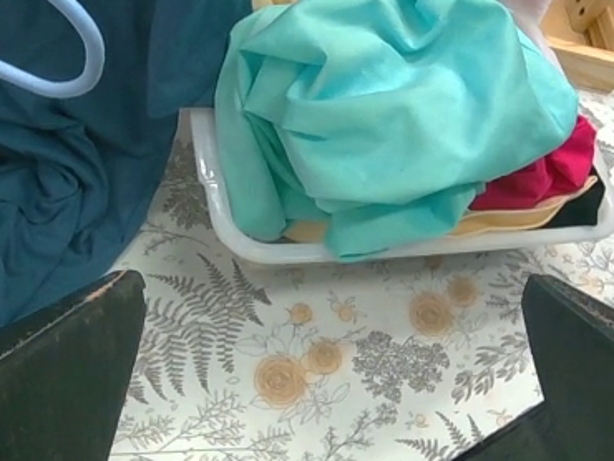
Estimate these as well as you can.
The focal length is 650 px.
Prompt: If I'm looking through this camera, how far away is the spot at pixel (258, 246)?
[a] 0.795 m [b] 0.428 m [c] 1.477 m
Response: b

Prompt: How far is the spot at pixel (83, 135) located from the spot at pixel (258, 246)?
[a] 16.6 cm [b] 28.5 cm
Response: a

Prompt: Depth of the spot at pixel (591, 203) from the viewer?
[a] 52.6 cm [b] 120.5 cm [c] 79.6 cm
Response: a

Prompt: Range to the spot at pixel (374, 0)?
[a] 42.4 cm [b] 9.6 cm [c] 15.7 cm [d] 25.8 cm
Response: a

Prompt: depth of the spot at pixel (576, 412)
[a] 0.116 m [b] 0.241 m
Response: a

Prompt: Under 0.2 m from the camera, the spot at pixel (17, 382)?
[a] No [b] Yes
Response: b

